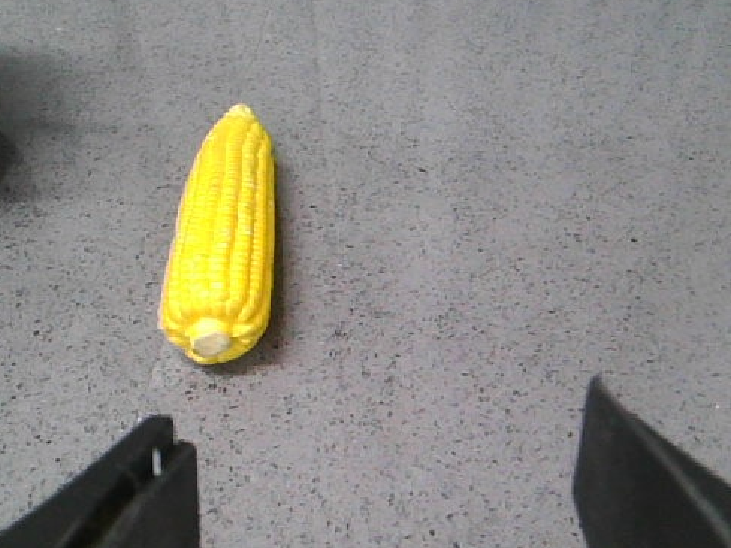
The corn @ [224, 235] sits 33 cm from the camera.
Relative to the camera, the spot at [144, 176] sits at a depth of 44 cm.
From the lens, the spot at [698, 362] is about 34 cm away.
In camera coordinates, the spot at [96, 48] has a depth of 55 cm.
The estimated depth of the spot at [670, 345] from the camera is 35 cm.
